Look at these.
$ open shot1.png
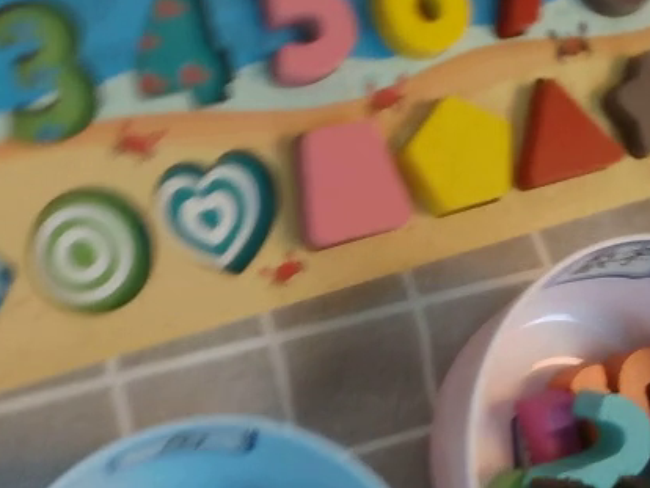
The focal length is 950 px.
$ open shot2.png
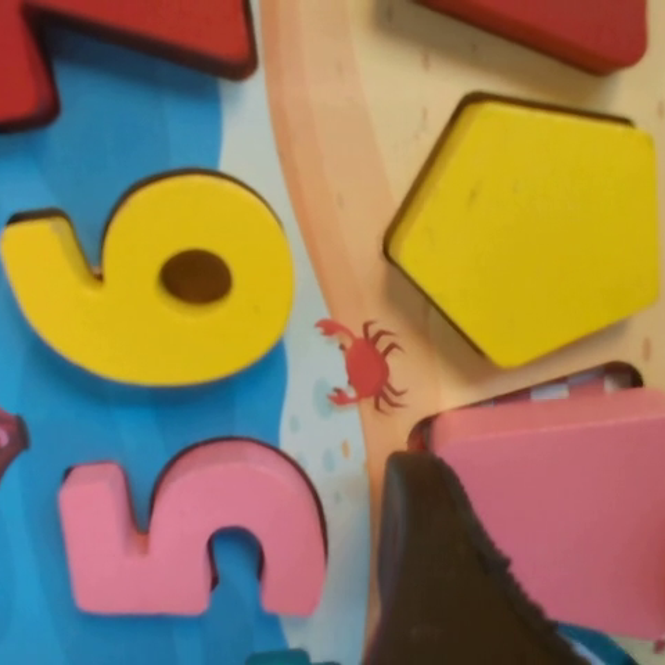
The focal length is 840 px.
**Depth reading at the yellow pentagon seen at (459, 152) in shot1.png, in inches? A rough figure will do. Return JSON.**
{"estimate_in": 11}

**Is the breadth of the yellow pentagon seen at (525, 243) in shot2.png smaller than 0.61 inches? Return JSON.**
{"estimate": false}

